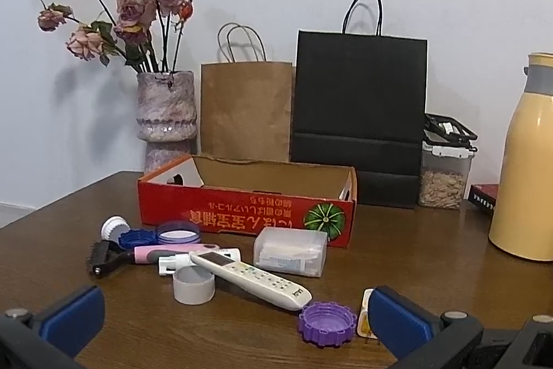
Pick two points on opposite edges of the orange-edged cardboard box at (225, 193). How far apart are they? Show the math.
Real size ≈ 32.9 cm
Edge pixels: (138, 184), (354, 208)
Size in pixels = √((354 − 138)² + (208 − 184)²) = 217 px
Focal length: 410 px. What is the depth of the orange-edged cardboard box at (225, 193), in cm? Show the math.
Distance from the camera = focal length × real size ÷ size in pixels = 410 × 32.9 ÷ 217 = 62.2 cm
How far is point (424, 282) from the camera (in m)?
0.465
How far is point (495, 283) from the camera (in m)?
0.452
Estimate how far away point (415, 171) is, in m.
0.731
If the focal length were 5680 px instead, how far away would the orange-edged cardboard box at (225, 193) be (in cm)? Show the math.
Distance from the camera = focal length × real size ÷ size in pixels = 5680 × 32.9 ÷ 217 = 861.2 cm
